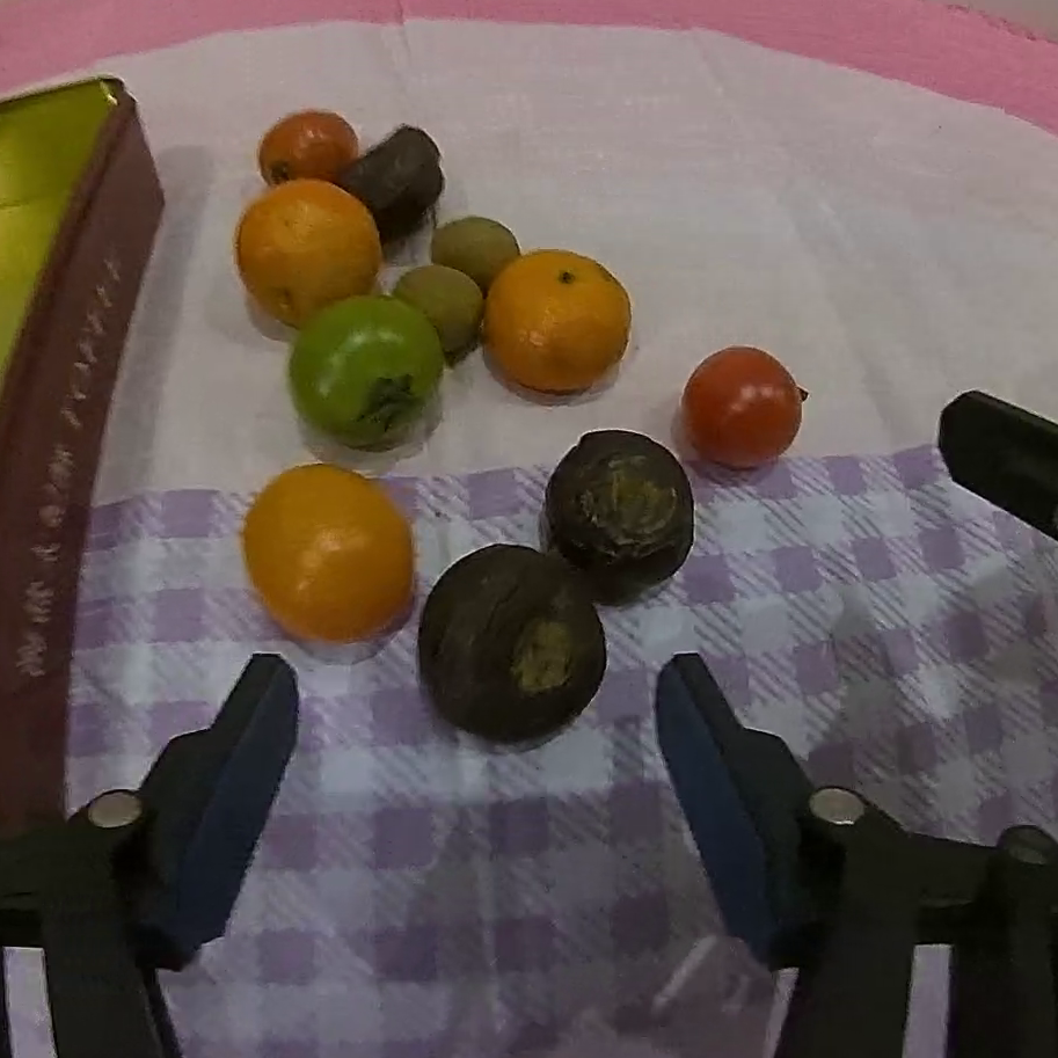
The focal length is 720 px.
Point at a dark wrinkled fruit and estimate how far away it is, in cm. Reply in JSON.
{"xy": [513, 644], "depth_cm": 13.4}
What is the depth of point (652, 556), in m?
0.152
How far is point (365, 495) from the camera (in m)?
0.144
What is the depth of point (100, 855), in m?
0.065
